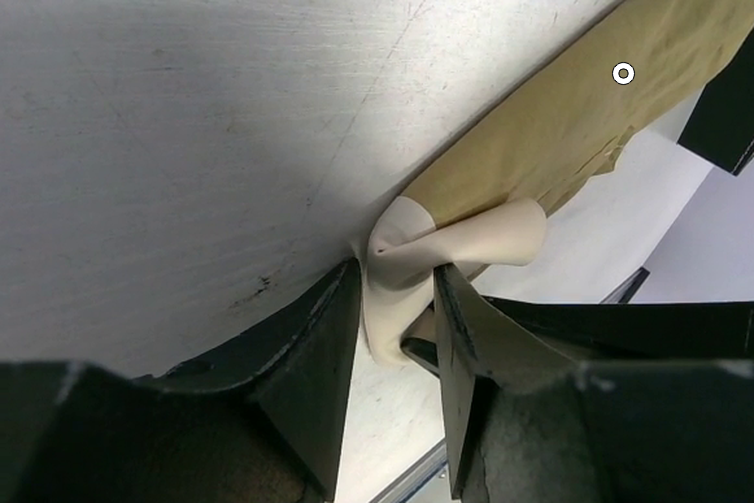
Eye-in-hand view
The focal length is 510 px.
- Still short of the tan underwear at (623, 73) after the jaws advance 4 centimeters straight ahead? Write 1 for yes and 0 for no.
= 1
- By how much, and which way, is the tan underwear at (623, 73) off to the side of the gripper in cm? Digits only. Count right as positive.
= +7.8
